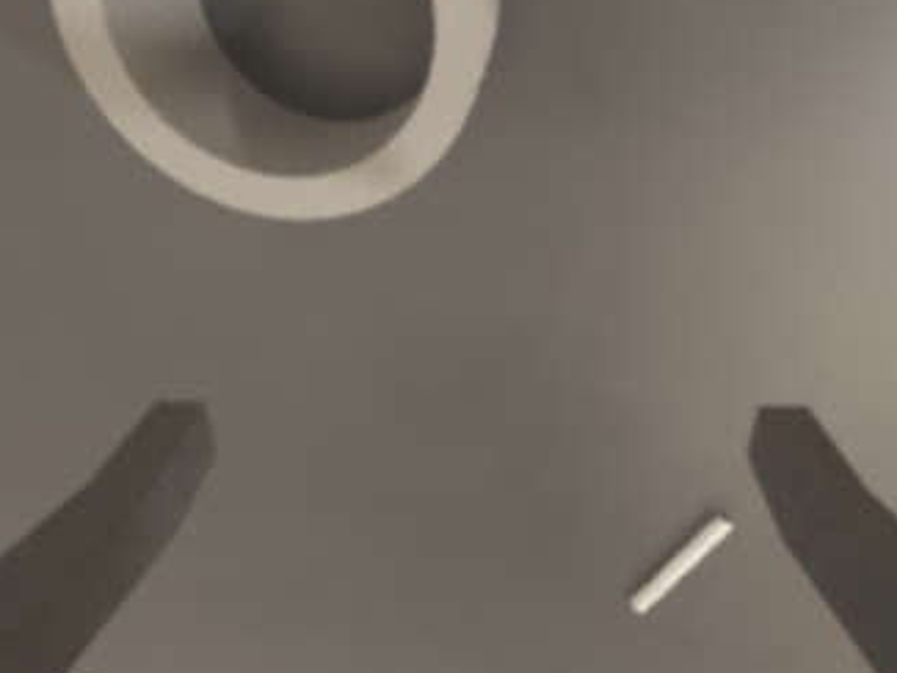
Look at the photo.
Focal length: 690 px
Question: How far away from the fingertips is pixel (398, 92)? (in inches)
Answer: 5.0 inches

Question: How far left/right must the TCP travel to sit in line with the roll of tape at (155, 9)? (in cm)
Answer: left by 8.6 centimetres

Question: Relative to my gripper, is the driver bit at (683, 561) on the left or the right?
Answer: right

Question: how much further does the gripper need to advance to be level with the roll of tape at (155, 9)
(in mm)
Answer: 100 millimetres

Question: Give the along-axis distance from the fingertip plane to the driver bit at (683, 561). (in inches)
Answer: 4.2 inches

